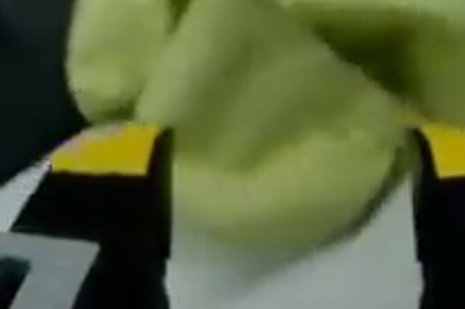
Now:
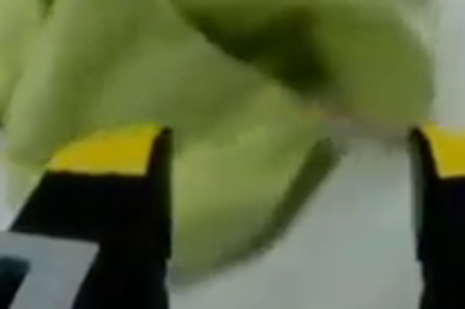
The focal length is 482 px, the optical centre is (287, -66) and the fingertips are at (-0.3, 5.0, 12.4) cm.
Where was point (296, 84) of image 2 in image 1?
[393, 90]
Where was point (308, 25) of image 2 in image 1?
[406, 40]
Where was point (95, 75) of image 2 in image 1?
[230, 77]
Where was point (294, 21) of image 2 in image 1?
[395, 35]
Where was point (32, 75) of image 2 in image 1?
[167, 75]
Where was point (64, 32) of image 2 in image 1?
[206, 38]
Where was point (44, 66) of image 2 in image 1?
[181, 67]
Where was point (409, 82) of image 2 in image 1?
out of view
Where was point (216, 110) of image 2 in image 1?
[330, 111]
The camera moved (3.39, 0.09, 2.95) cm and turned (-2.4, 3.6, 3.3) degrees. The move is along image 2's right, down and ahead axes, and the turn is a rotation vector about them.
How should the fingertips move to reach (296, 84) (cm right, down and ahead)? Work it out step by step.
In image 1: (393, 90)
Lens distortion: large, but it has little effect on this depth
Corrected for the turn = (393, 90) rotated by (2.4, -3.6, -3.3) degrees = (369, 61)
Parallax in x = 369 - 296 = 73 px
Pixels from centre = 369 - 287 = 82 px
Depth = (focal length × move right - pixels from centre × move ahead) / parallax = (482 × 3.39 - 82 × 2.95) / 73 = (1633.98 - 241.9) / 73 = 1392.08 / 73 = 19.1 cm
Right of the camera ≈ 0.4 cm
Down from the camera ≈ 6.1 cm
Offset = (right, down, depth) - fingertips = (0.4, 6.1, 19.1) - (-0.3, 5.0, 12.4) = (0.7, 1.1, 6.7) cm
Is that point where the fingertips would close? no
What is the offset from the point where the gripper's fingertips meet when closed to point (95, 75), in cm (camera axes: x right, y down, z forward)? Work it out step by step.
In image 1: (230, 77)
Lens distortion: too large to triangulate
Depth ≈ 14.5 cm
Right of the camera ≈ -6.3 cm
Down from the camera ≈ 4.7 cm
Offset = (right, down, depth) - fingertips = (-6.3, 4.7, 14.5) - (-0.3, 5.0, 12.4) = (-6.0, -0.3, 2.1) cm
Is that point where the fingertips would close? no
